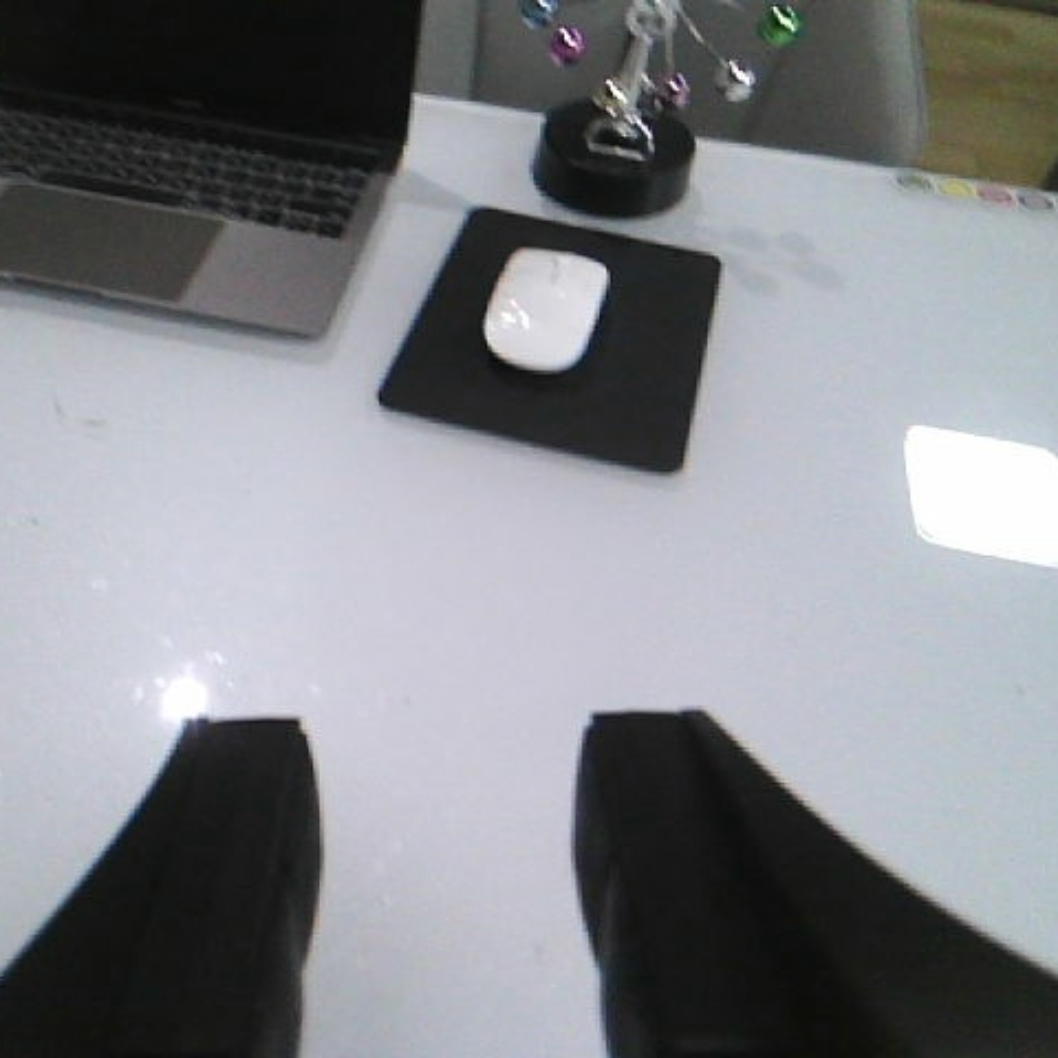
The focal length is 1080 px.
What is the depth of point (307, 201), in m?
0.67
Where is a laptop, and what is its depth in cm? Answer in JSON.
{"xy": [186, 155], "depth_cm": 69.9}
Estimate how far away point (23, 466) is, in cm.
51.9
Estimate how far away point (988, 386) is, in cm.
61.7
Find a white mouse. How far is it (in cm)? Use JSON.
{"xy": [543, 309], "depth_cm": 59.7}
